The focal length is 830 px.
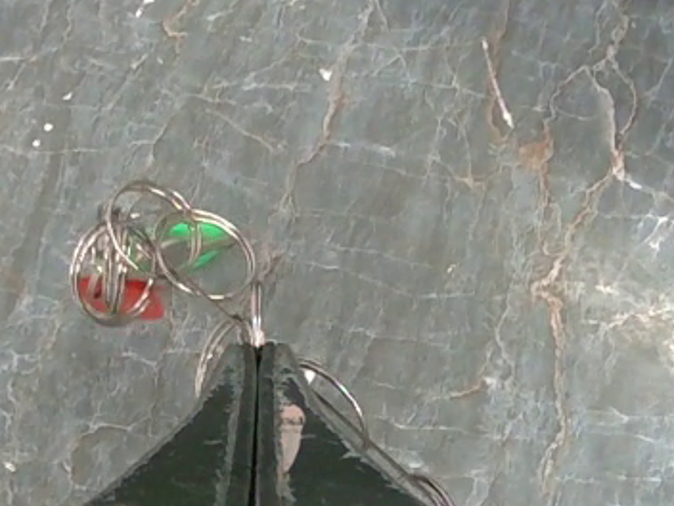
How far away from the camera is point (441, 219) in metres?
0.281

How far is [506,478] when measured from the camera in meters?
0.263

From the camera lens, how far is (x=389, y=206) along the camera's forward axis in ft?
0.930

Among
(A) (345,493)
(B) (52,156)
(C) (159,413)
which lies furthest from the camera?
(B) (52,156)

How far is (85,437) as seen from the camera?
27.2 cm

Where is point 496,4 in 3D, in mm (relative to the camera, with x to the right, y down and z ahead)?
(55, -87, 297)

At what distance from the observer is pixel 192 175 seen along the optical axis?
29.0cm

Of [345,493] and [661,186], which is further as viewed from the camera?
[661,186]

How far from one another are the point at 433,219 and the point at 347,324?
0.046m

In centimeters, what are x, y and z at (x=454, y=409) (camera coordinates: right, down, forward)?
(3.7, 5.0, 26.8)

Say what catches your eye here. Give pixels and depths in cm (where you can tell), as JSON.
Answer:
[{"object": "green tag", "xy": [198, 246], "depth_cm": 28.4}, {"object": "thin wire ring", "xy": [336, 388]}, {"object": "red tag", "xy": [131, 298], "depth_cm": 28.1}]

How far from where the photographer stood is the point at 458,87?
29.1 centimetres

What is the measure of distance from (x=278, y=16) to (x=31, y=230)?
0.118 m

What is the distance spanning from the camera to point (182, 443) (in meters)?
0.099

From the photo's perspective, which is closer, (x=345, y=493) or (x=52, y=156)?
(x=345, y=493)

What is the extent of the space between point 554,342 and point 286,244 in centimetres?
9.3

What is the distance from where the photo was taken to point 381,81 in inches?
11.55

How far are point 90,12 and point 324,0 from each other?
88 mm
